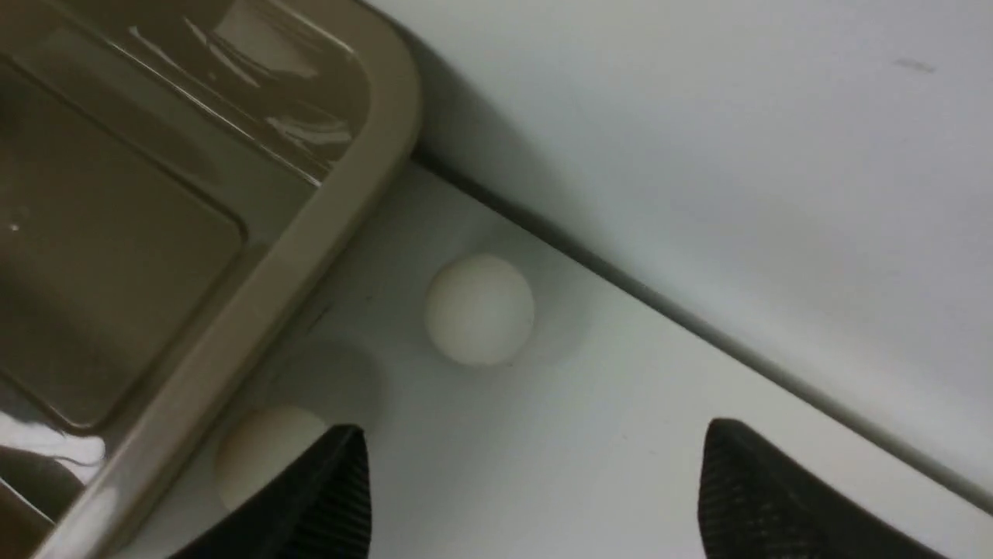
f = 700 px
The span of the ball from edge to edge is 0.04 m.
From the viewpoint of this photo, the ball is 0.24 m away.
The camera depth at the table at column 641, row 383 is 0.27 m.
